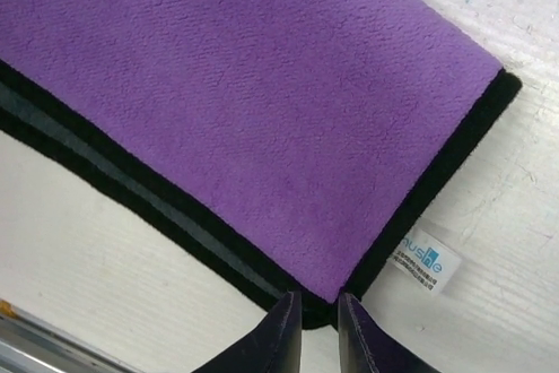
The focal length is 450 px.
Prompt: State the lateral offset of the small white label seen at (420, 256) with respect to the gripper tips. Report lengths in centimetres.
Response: Taken left-right from the claw, the small white label seen at (420, 256) is located 4.5 cm to the right.

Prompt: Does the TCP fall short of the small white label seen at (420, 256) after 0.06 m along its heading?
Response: no

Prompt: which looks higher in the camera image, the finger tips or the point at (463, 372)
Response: The finger tips are higher in the camera image.

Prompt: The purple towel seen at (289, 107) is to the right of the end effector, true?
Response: no

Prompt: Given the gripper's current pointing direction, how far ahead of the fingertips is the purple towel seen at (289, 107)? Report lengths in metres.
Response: Projected onto the approach axis, the distance from the fingertips to the purple towel seen at (289, 107) comes to 0.089 m.

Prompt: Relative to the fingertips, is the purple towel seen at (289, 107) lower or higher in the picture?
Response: In the picture, the purple towel seen at (289, 107) appears higher than the fingertips.

